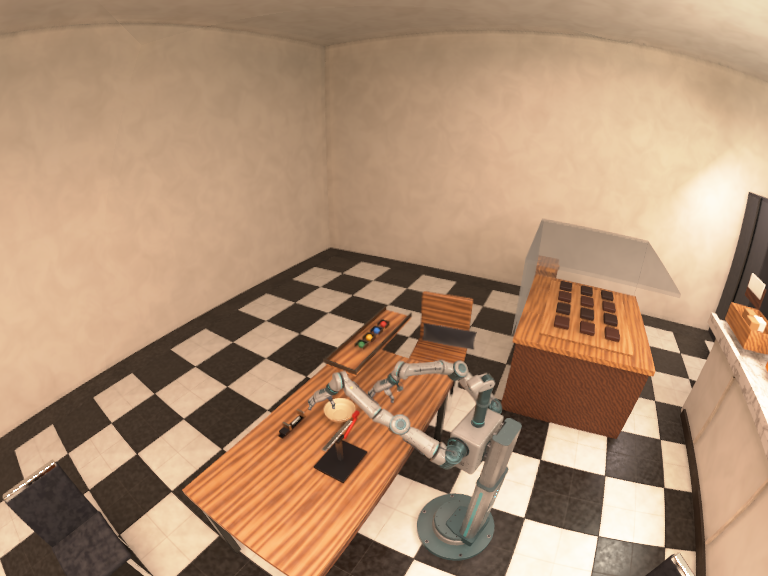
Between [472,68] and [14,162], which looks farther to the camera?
[472,68]

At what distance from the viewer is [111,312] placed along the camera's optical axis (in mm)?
3420

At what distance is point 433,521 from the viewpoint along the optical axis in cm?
204.1

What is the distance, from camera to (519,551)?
1.83 m

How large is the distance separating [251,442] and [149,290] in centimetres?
312.1

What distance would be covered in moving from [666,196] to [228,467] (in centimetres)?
580.7

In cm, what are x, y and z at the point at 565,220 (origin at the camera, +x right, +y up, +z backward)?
(270.6, 100.6, -482.5)

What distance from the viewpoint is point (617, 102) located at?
12.338 feet

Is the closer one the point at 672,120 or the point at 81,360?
the point at 81,360

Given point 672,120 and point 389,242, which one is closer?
point 672,120

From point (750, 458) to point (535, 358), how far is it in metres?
2.00

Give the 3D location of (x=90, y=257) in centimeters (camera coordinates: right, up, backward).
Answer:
(-327.5, 34.0, -306.2)

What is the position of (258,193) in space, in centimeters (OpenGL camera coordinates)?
(-194.4, 146.4, -520.3)

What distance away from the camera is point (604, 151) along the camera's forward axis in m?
4.14

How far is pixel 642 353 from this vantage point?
245.8 cm

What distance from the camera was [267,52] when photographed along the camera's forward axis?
14.714 ft

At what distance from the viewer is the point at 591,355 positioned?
8.181 ft

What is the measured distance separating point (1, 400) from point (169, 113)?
3909 mm

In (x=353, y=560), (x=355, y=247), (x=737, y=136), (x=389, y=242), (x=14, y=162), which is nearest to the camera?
(x=353, y=560)

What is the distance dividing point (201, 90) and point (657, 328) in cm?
723.0

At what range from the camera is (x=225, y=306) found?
4.94 metres

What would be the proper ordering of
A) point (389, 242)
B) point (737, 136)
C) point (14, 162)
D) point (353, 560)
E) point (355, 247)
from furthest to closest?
point (355, 247), point (389, 242), point (737, 136), point (14, 162), point (353, 560)

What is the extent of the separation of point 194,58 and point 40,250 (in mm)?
2970
